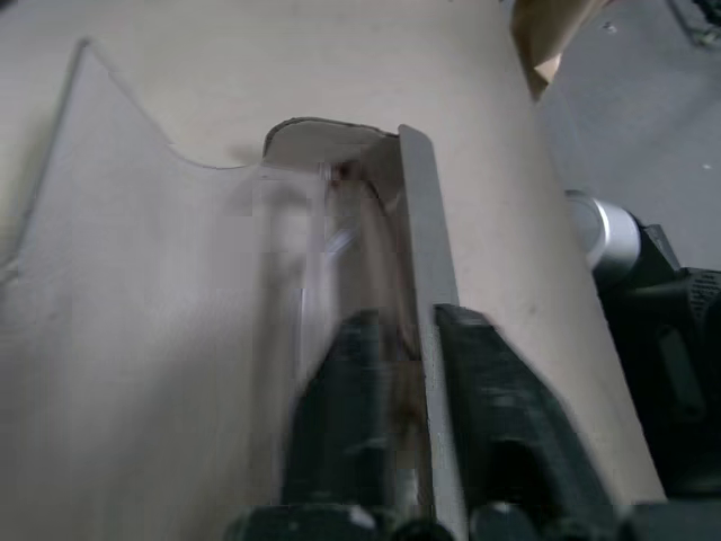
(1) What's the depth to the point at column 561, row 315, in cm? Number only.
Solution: 16.1
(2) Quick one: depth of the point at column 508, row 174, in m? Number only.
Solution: 0.189
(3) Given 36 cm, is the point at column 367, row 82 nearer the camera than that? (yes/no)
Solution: Yes
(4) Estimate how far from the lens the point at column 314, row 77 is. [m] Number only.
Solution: 0.195
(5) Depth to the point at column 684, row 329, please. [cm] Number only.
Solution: 25.3
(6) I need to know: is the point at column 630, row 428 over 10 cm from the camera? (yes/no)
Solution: Yes
